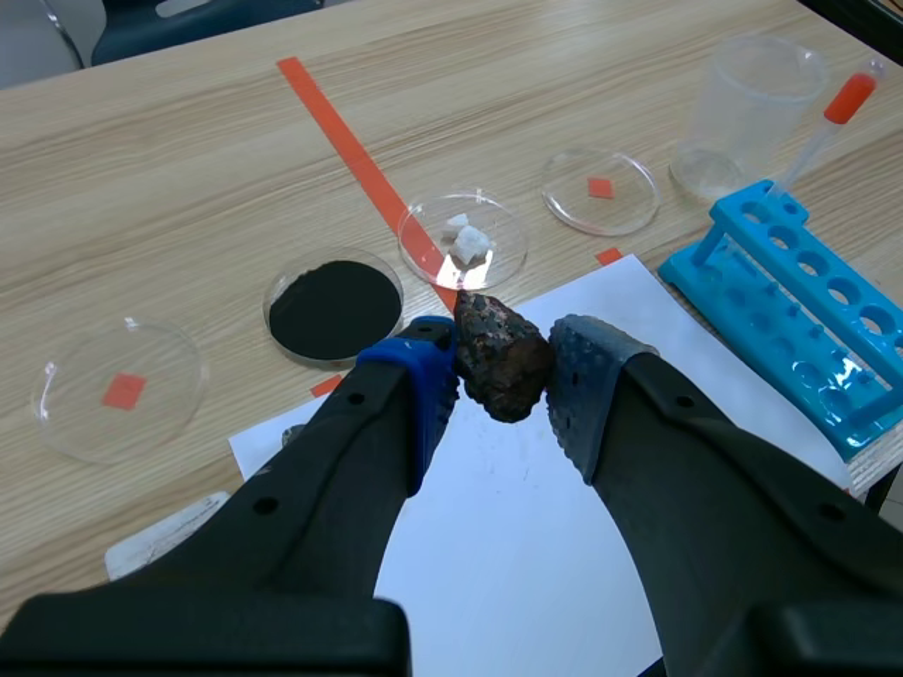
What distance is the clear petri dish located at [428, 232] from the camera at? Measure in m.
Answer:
It's roughly 0.392 m from the lens.
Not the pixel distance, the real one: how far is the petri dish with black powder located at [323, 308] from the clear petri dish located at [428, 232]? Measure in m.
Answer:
Just about 0.095 m.
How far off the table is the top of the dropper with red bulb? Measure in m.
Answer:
Its top is 0.154 m up.
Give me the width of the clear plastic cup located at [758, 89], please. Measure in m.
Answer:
I'd say 0.062 m.
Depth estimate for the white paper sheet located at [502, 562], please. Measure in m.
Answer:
0.280 m from the camera.
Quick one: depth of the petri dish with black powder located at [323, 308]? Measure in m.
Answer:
It's 0.351 m away.
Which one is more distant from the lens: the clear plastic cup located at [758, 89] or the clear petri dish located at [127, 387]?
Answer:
The clear plastic cup is the farther one.
